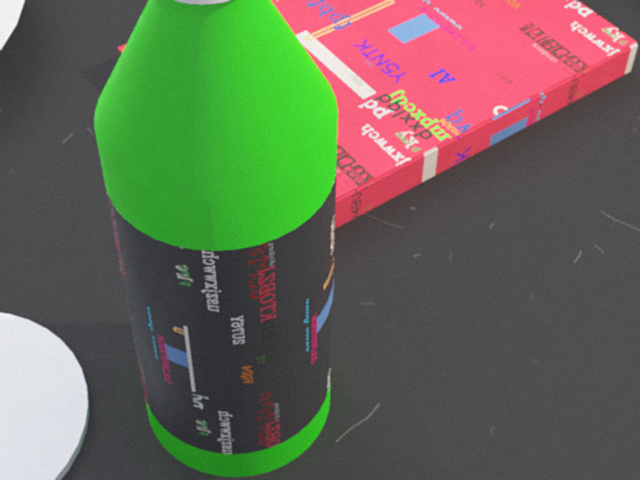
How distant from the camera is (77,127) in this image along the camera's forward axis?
50.5cm

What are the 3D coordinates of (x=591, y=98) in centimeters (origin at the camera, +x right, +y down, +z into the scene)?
(12.4, -6.4, 52.1)

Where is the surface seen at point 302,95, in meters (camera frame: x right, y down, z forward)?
(-0.004, -0.037, 0.292)

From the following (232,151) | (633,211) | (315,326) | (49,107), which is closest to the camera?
(232,151)

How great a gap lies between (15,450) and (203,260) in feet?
0.430

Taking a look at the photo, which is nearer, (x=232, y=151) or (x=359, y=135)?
(x=232, y=151)

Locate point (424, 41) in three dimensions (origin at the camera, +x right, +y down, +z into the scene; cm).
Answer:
(4.8, -9.0, 52.1)

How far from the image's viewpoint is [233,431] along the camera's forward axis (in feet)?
1.207

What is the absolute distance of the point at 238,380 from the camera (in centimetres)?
34.7

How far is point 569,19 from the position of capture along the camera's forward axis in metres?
0.532

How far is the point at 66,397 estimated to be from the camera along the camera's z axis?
15.97 inches

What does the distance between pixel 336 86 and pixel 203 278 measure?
0.208 meters

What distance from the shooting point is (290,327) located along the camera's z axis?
33.8 centimetres

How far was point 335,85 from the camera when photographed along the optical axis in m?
0.500

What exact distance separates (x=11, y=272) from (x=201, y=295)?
0.159 metres

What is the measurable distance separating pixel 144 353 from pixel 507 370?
13.9cm

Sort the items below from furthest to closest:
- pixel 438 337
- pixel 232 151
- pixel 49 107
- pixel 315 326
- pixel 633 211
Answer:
pixel 49 107 → pixel 633 211 → pixel 438 337 → pixel 315 326 → pixel 232 151

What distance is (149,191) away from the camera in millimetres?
291

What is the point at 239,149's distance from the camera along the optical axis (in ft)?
0.931

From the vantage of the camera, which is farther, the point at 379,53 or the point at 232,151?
the point at 379,53

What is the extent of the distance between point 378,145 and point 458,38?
0.081 meters

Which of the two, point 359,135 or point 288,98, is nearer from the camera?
point 288,98

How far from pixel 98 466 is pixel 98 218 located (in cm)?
11.7
